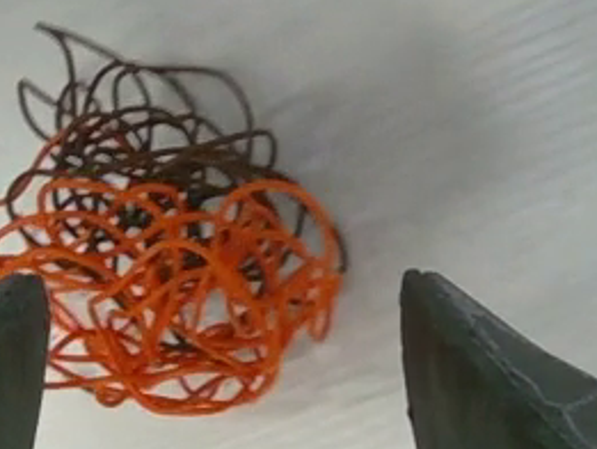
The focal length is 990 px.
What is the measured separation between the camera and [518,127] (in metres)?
0.256

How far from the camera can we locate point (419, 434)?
0.453ft

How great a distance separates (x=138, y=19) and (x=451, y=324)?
19.8cm

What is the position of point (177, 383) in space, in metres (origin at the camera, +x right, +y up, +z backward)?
(-0.034, -0.044, -0.279)

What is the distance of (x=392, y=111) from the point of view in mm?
266

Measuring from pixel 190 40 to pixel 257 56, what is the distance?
2.2cm

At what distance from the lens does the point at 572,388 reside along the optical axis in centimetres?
9.9

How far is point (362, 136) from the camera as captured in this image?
26.8 cm

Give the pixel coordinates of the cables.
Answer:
[179, 230]

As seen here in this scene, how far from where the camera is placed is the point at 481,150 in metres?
0.258

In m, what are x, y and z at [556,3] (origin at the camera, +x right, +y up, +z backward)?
(0.065, 0.056, -0.254)

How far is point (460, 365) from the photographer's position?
0.366 feet

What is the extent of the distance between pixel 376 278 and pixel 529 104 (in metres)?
0.060

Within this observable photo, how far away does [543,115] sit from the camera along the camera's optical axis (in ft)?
0.832

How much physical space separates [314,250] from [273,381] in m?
0.037
